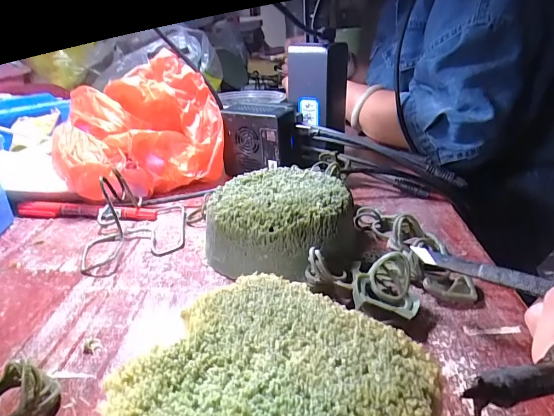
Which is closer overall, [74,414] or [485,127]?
[74,414]

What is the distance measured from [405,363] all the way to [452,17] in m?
0.431

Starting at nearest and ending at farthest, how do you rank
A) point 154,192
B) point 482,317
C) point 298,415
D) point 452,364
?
1. point 298,415
2. point 452,364
3. point 482,317
4. point 154,192

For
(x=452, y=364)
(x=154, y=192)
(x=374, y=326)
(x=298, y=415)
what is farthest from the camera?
(x=154, y=192)

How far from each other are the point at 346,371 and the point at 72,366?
14.6cm

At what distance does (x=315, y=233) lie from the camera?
0.241 m

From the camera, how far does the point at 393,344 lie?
0.143 metres

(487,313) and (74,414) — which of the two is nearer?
(74,414)

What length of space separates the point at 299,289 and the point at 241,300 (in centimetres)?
2.7

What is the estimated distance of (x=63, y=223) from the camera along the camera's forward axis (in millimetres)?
346

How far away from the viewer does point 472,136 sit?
415 millimetres

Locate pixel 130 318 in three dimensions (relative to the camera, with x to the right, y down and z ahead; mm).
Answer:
(-87, 66, 225)

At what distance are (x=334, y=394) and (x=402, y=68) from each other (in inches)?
18.82

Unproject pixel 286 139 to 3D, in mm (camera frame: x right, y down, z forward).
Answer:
(10, -69, 382)

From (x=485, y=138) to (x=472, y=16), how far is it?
130 millimetres

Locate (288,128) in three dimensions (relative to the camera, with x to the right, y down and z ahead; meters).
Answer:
(0.011, -0.079, 0.380)

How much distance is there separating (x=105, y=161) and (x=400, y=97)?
349mm

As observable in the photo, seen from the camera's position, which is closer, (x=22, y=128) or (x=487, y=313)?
(x=487, y=313)

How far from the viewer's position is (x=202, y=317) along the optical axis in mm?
163

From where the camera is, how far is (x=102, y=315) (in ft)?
0.755

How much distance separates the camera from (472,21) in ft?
1.322

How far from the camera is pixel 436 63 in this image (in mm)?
415

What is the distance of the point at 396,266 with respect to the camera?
8.70 inches
